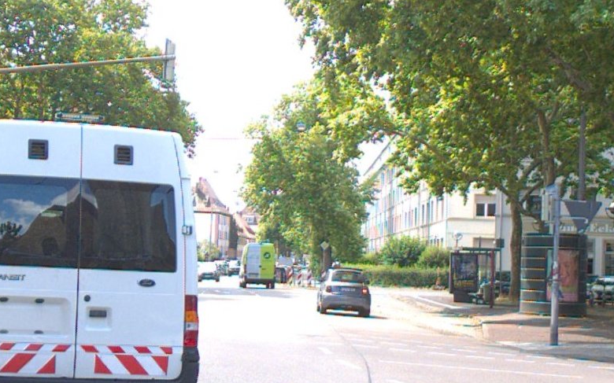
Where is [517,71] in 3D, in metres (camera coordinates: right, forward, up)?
(7.36, 45.22, 4.02)

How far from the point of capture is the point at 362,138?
5590 centimetres

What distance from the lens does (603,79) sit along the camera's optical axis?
123 ft

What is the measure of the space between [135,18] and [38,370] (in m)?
66.8

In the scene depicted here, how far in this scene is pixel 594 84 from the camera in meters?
38.1

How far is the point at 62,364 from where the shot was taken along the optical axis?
8.92 m

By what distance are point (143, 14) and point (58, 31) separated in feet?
23.3

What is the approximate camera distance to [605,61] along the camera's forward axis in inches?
1410

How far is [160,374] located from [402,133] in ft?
152

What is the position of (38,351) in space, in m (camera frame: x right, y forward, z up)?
(-1.90, 8.88, -1.08)

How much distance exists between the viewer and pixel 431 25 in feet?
108

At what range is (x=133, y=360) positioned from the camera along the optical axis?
29.8 ft

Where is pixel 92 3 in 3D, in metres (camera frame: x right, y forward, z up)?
(-12.57, 74.08, 10.49)

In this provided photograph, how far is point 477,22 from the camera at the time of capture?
3545 centimetres

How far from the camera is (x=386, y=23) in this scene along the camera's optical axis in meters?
33.7

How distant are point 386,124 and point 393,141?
6.72 m
